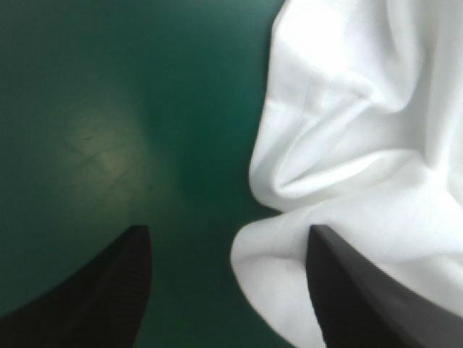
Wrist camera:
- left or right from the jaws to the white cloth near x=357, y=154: Right
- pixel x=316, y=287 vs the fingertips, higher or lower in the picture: Lower
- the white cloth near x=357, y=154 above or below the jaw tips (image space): Above
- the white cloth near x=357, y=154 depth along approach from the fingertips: 0.03 m
